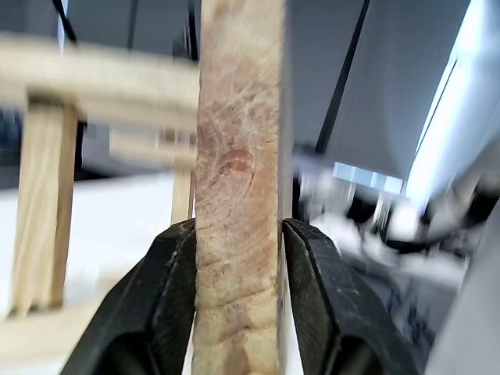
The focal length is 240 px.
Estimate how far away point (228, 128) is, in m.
0.085
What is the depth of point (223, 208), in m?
0.081
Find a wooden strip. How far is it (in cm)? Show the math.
Location: (238, 219)
Endpoints: (196, 186), (278, 188)
Size in the image = sqrt((278 - 196)^2 + (188 - 186)^2) = 82 px
Physical size: about 2.9 cm
Depth = focal length * physical size / size in the image = 240 * 2.9 / 82 = 8.5 cm
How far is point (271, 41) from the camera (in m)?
0.084
